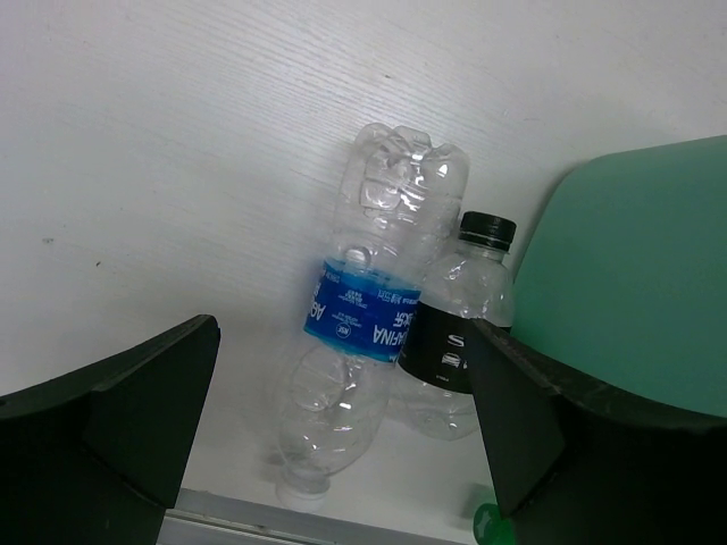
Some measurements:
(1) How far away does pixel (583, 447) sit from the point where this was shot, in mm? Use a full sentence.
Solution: The depth of pixel (583, 447) is 71 millimetres.
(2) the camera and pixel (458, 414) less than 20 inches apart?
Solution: yes
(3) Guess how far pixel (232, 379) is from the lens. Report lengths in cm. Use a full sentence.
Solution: The estimated depth of pixel (232, 379) from the camera is 28.6 centimetres.
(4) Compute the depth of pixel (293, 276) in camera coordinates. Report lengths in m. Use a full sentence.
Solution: The distance between the lens and pixel (293, 276) is 0.280 metres.
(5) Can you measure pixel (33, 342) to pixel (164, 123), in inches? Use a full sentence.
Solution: The distance separating pixel (33, 342) and pixel (164, 123) is roughly 5.9 inches.
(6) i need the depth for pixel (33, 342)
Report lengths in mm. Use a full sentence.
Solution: Looking through the camera, pixel (33, 342) is about 258 millimetres away.
